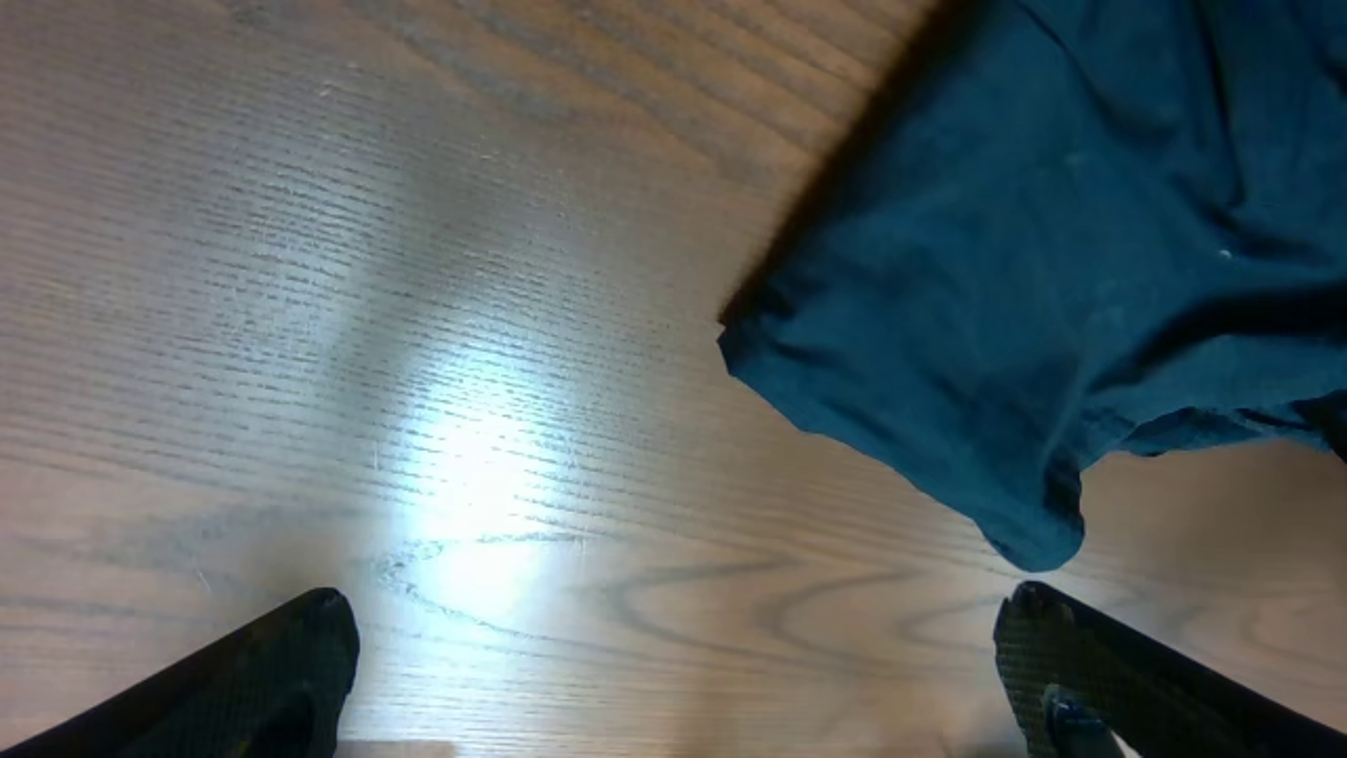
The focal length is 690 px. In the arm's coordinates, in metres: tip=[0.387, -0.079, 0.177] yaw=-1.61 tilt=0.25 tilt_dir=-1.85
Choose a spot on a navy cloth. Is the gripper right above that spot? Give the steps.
Navy cloth: pixel (1049, 297)
Spot straight below the gripper: (557, 227)
Gap right in the image ≈ 0.204 m
Gap up in the image ≈ -0.035 m
Image right, in the arm's axes = (cos(yaw), sin(yaw)) = (cos(-1.61), sin(-1.61)) = (-0.039, -0.999)
Image up, in the arm's axes = (-sin(yaw), cos(yaw)) = (0.999, -0.039)
Move = gap right × image right + gap up × image up = 0.204 × (-0.039, -0.999) + (-0.035) × (0.999, -0.039) = (-0.043, -0.202) m
New position = tip + move = (0.387, -0.079) + (-0.043, -0.202) = (0.344, -0.281) m
Distance to move = √((-0.043)² + (-0.202)²) = 0.207 m
Lined up (within 0.02 m)? 0.207 ≥ 0.02, so no
